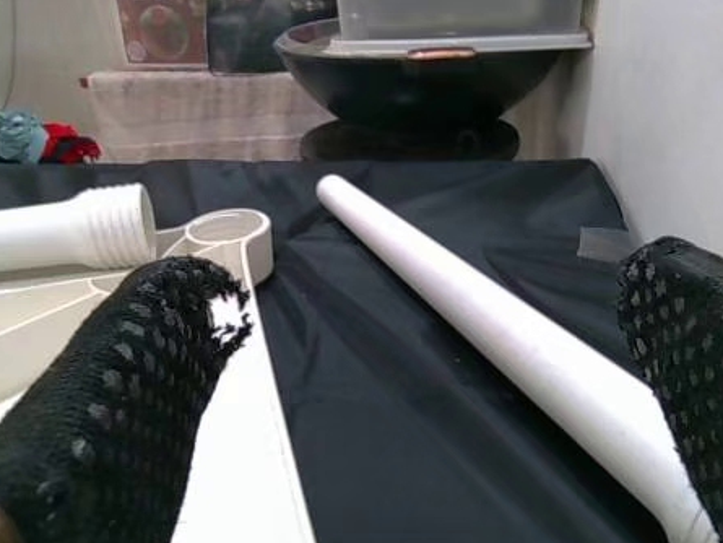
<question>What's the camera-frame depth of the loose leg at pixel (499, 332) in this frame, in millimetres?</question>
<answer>About 304 mm.</answer>
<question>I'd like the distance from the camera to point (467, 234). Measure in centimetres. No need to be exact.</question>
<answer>About 47 cm.</answer>
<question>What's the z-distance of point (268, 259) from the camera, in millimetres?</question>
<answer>About 431 mm.</answer>
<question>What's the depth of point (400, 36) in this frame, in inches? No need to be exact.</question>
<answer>About 28 in.</answer>
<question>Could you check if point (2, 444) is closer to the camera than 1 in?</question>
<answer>No.</answer>
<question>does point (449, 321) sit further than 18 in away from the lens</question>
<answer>No.</answer>
